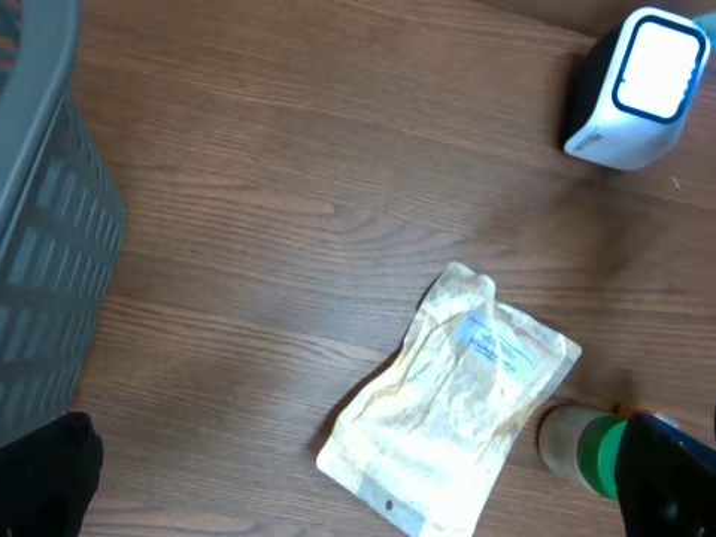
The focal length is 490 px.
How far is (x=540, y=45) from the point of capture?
1.713 ft

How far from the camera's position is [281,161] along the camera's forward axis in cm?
45.2

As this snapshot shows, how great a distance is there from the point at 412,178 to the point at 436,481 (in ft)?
0.90

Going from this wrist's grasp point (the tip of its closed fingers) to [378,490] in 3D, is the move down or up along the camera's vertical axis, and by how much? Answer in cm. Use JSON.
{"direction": "down", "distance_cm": 15.0}

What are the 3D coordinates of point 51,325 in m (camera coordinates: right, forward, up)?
(-0.182, 0.277, -0.034)

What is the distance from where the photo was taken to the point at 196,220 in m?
0.43

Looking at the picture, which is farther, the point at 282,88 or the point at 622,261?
the point at 622,261

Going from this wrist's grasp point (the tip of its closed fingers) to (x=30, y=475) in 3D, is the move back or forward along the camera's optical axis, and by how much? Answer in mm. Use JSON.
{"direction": "back", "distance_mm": 20}

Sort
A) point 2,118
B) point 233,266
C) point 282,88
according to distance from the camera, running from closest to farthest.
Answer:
point 2,118 → point 233,266 → point 282,88

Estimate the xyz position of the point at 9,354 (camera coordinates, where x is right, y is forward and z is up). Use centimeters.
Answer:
(-17.1, 22.7, -4.2)

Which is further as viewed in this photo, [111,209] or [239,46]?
[239,46]

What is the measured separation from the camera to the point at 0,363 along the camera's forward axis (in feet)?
0.72

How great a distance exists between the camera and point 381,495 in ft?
1.32

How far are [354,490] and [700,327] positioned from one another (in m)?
0.39

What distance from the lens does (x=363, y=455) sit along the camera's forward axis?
1.319ft

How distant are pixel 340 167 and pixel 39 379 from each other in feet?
0.98

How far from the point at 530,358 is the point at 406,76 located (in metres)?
0.30

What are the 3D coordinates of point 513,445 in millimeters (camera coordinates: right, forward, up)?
(144, 455, -164)

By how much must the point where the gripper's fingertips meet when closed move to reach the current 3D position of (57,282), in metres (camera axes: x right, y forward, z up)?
(-0.166, 0.172, 0.026)

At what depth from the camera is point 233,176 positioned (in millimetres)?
441

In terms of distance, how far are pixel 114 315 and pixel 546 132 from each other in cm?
45.5

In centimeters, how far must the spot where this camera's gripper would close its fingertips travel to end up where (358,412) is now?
32.5

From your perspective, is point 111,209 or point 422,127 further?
point 422,127

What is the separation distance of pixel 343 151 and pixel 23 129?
1.081 feet

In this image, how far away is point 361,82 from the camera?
0.48 m

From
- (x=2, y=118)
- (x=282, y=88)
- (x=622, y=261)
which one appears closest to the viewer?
(x=2, y=118)

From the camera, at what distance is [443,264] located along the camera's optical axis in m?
0.47
